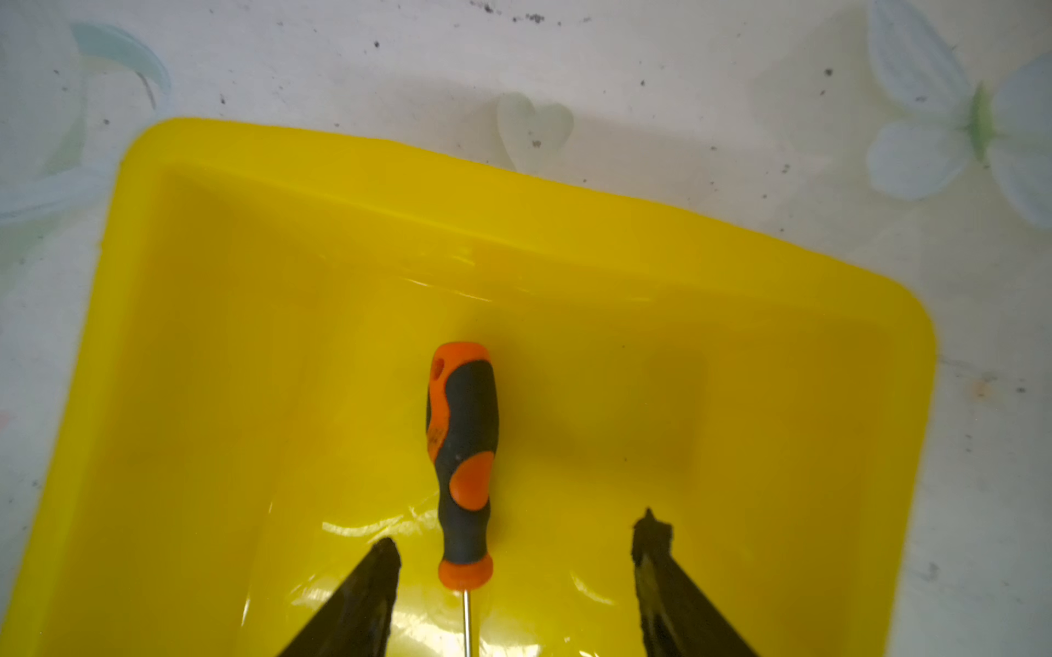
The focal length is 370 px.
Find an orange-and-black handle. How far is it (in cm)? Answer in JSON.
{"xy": [462, 386], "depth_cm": 11.8}
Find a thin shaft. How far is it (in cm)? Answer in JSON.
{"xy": [466, 621], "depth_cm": 14.0}
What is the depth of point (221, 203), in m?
0.10
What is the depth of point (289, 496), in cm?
14.3
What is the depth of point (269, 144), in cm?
7.8
